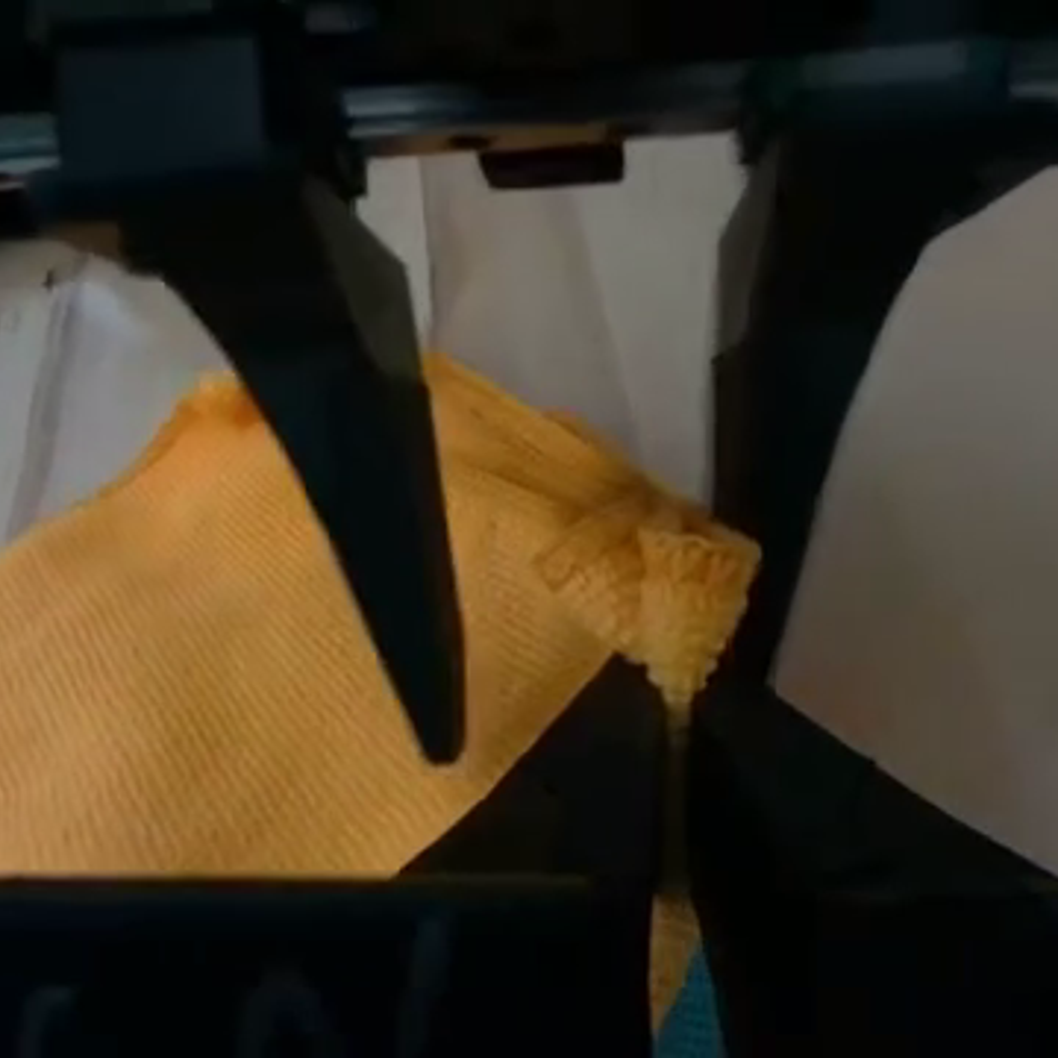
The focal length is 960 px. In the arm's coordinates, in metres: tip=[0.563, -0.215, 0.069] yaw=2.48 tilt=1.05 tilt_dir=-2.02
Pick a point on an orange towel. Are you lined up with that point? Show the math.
Orange towel: at (662, 601)
Going straight down, the gripper lands at: (788, 874)
Offset right in the picture ~ 0.000 m
Offset up in the picture ~ 0.008 m
Picture right, in the arm's axes = (cos(yaw), sin(yaw)) = (cos(2.48), sin(2.48)) = (-0.789, 0.614)
Picture up, in the arm's axes = (-sin(yaw), cos(yaw)) = (-0.614, -0.789)
Move = offset right * picture right + offset up * picture up = 0.000 * (-0.789, 0.614) + 0.008 * (-0.614, -0.789) = (-0.005, -0.006) m
Goal = tip + move = (0.563, -0.215) + (-0.005, -0.006) = (0.558, -0.221) m
Length of the move = sqrt((-0.005)**2 + (-0.006)**2) = 0.008 m
Lined up (within 0.02 m)? 0.008 < 0.02, so yes
